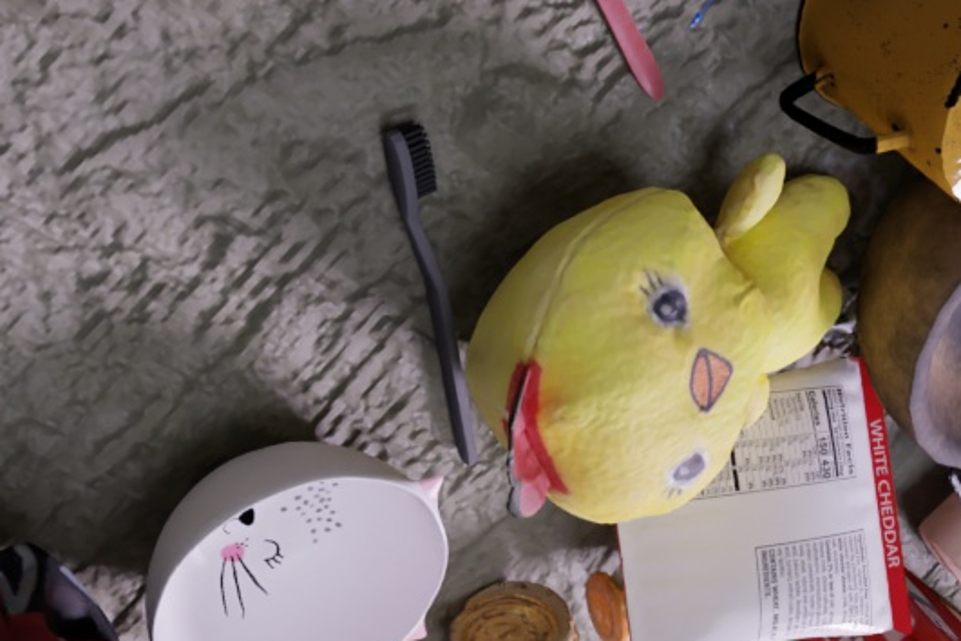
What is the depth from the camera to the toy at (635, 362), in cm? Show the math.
Edges: (782, 159), (511, 510)
Real size across the view: about 17.4 cm
Size in pixels = sqrt((782 - 511)^2 + (510 - 159)^2) = 443 px
Focal length: about 1660 px
Distance = focal length * real size / size in pixels = 1660 * 17.4 / 443 = 65.2 cm
